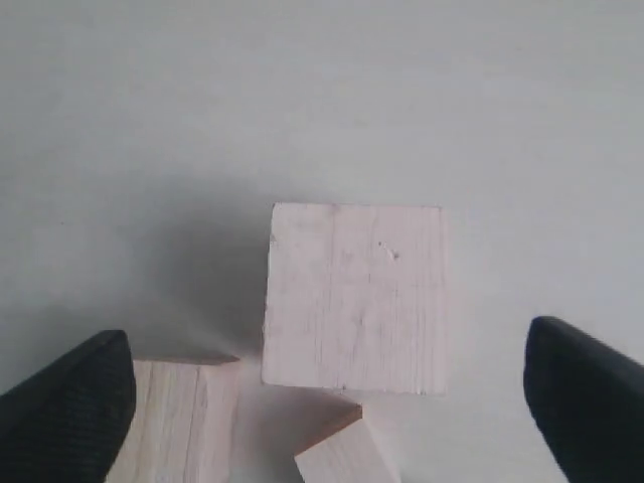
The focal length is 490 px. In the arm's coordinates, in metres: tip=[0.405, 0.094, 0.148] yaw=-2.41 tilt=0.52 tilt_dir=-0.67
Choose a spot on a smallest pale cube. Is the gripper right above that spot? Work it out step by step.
Smallest pale cube: at (347, 458)
Spot straight below the gripper: (339, 335)
Error right in the image ≈ 0.003 m
Error up in the image ≈ -0.061 m
Image right, in the arm's axes = (cos(yaw), sin(yaw)) = (cos(-2.41), sin(-2.41)) = (-0.744, -0.668)
Image up, in the arm's axes = (-sin(yaw), cos(yaw)) = (0.668, -0.744)
Move = error right × image right + error up × image up = 0.003 × (-0.744, -0.668) + (-0.061) × (0.668, -0.744) = (-0.043, 0.043) m
New position = tip + move = (0.405, 0.094) + (-0.043, 0.043) = (0.362, 0.137) m
Distance to move = √((-0.043)² + 0.043²) = 0.061 m
Lined up (within 0.02 m)? 0.061 ≥ 0.02, so no
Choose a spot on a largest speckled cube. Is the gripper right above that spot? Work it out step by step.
Largest speckled cube: at (354, 297)
Spot straight below the gripper: (339, 335)
Error right in the image ≈ 0.006 m
Error up in the image ≈ 0.016 m
Image right, in the arm's axes = (cos(yaw), sin(yaw)) = (cos(-2.41), sin(-2.41)) = (-0.744, -0.668)
Image up, in the arm's axes = (-sin(yaw), cos(yaw)) = (0.668, -0.744)
Move = error right × image right + error up × image up = 0.006 × (-0.744, -0.668) + 0.016 × (0.668, -0.744) = (0.006, -0.016) m
New position = tip + move = (0.405, 0.094) + (0.006, -0.016) = (0.411, 0.078) m
Distance to move = √(0.006² + (-0.016)²) = 0.017 m
Lined up (within 0.02 m)? 0.017 < 0.02, so yes
